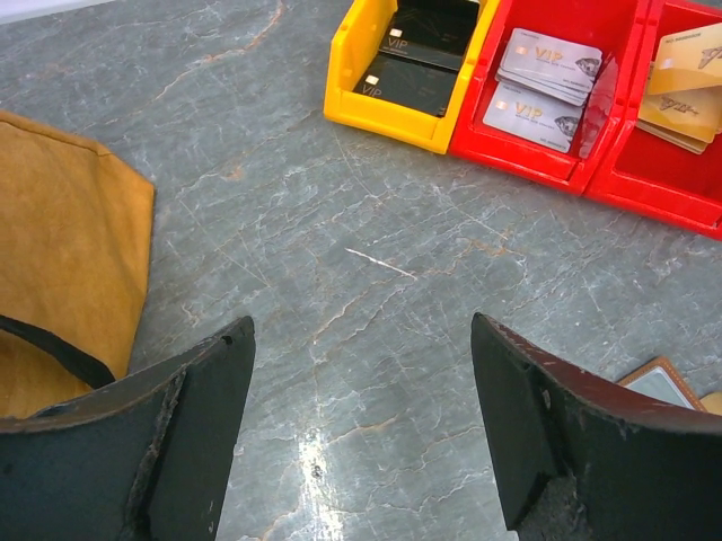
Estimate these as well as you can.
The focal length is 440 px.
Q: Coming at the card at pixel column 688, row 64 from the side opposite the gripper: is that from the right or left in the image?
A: Right.
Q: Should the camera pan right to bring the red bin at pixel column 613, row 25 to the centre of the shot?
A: Yes.
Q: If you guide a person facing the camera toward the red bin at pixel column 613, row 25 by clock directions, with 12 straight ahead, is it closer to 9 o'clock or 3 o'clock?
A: 9 o'clock.
